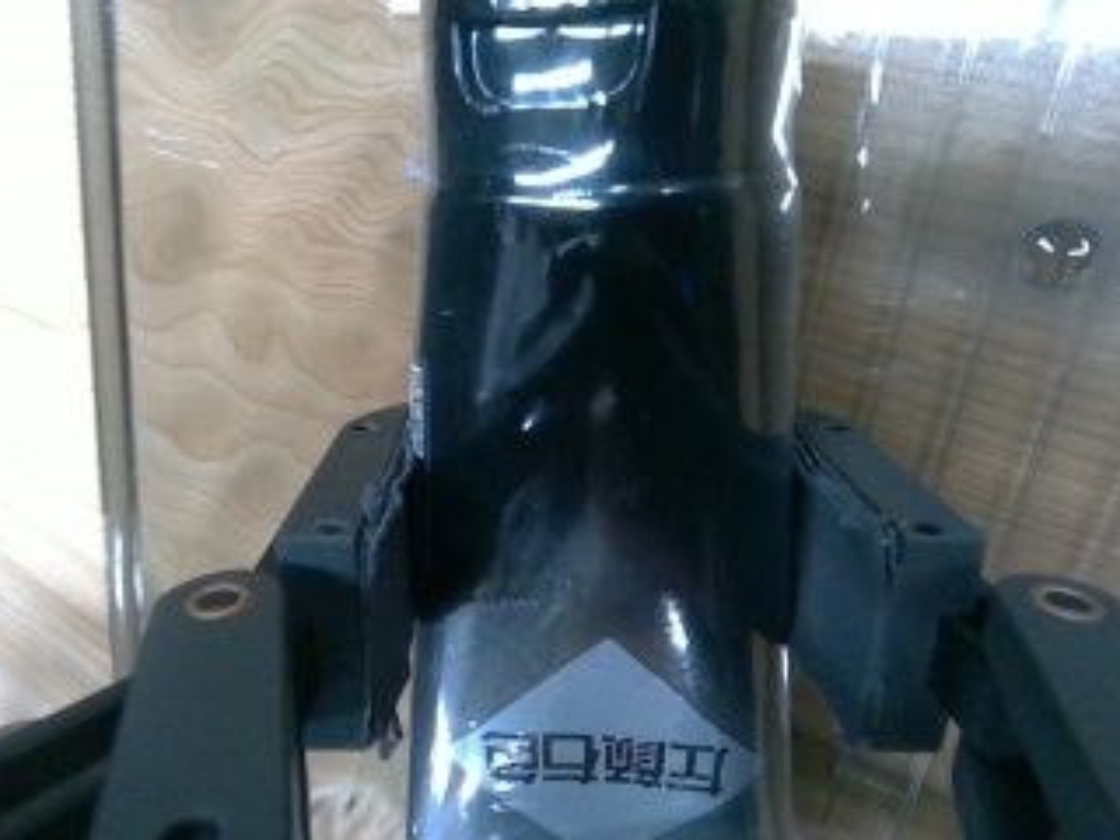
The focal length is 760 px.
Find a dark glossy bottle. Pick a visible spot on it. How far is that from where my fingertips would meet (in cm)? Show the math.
Where the fingertips would meet: pixel (587, 463), depth ≈ 11.2 cm
Dark glossy bottle: pixel (603, 411), depth ≈ 7.6 cm
Forward = object depth − fingertip depth = 7.6 − 11.2 = -3.6 cm
Right of the fingertips ≈ -0.1 cm
Down from the fingertips ≈ -0.7 cm
Distance = √(forward² + right² + down²) = √((-3.6)² + (-0.1)² + (-0.7)²) = 3.7 cm
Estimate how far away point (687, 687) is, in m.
0.079
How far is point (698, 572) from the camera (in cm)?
7.8
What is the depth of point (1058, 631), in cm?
6.2
